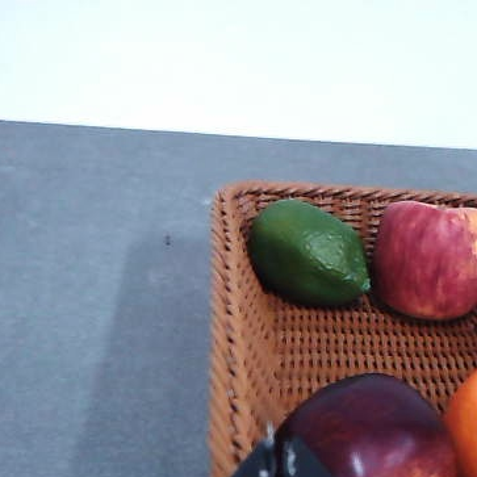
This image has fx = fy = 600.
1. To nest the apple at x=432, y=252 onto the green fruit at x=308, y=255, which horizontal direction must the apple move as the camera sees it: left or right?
left
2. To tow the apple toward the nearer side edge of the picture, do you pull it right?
yes
